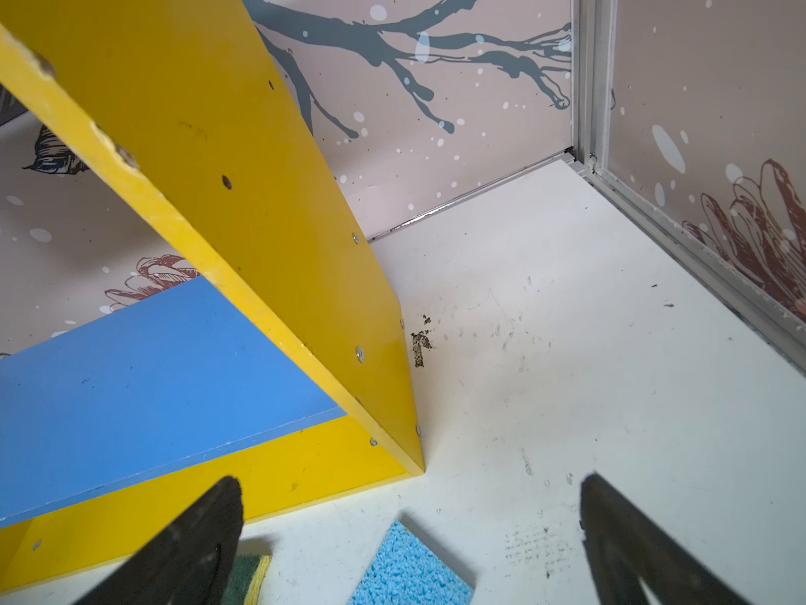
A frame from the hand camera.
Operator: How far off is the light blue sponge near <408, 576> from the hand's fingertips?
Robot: 21.8cm
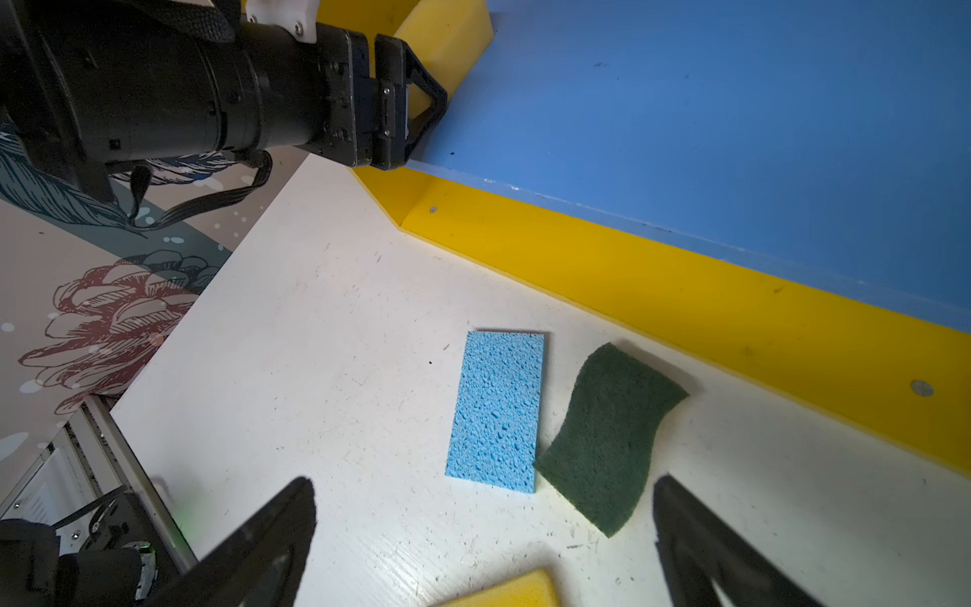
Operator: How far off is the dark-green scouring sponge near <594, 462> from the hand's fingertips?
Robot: 17.9cm
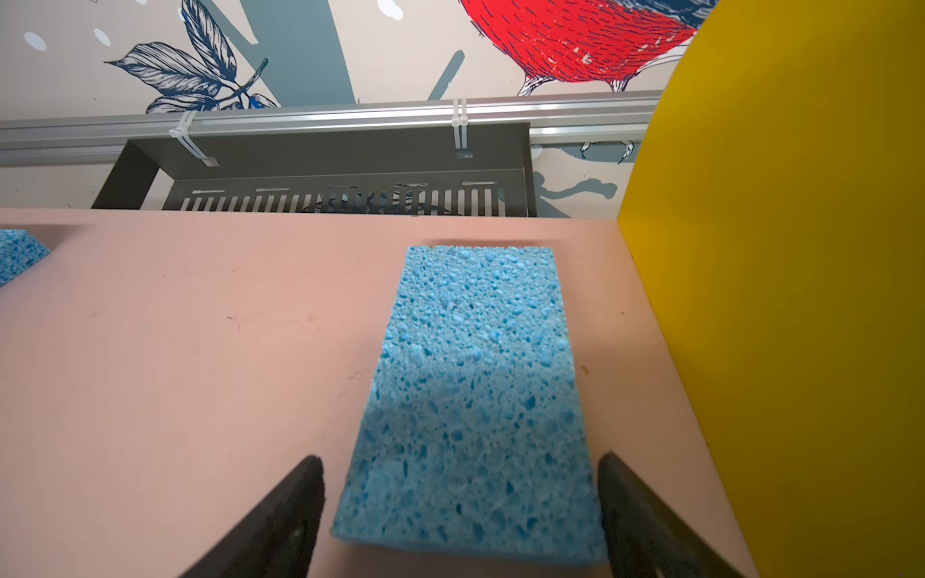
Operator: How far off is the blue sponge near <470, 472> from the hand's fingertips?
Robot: 0.4cm
